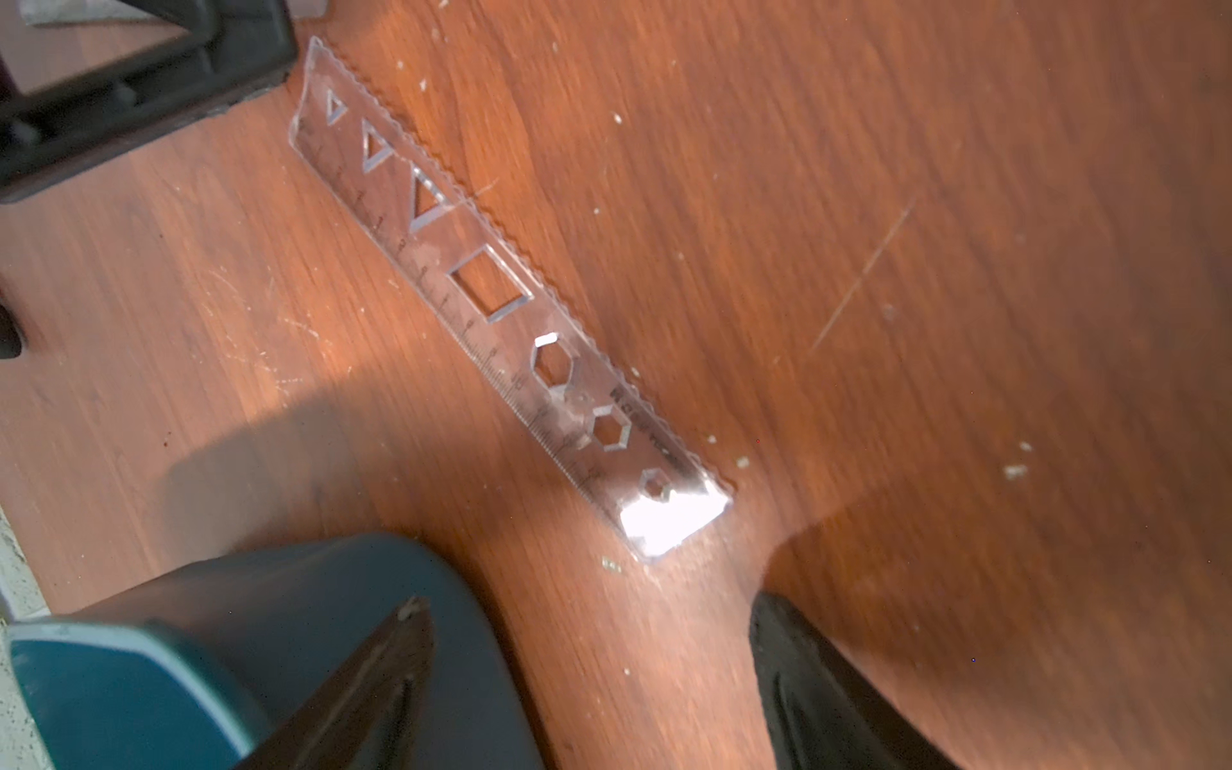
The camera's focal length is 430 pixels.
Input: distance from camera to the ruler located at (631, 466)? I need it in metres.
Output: 0.108 metres
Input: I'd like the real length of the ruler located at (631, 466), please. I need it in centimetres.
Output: 16.0 centimetres
